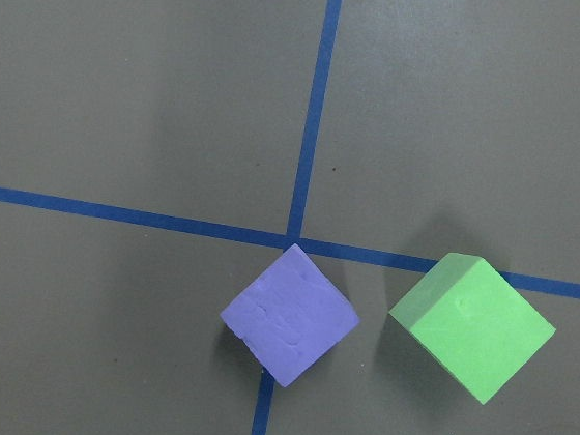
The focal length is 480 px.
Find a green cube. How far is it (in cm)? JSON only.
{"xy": [463, 313], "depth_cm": 27.5}
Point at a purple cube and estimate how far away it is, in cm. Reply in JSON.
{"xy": [290, 316], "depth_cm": 28.1}
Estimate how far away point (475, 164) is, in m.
0.336
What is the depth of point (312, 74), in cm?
34.2
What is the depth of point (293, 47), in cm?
34.3
